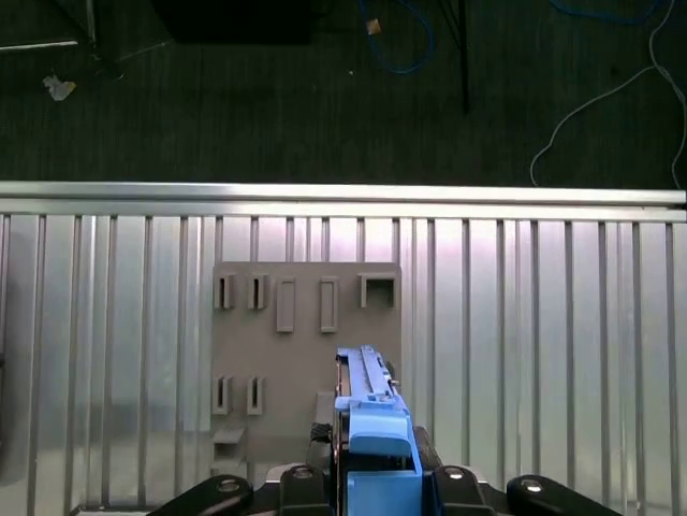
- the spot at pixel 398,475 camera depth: 4.5 in
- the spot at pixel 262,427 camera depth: 18.1 in
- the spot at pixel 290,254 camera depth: 18.7 in
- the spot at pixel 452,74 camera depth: 52.4 in
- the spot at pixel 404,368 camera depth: 18.7 in
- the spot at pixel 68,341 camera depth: 18.3 in
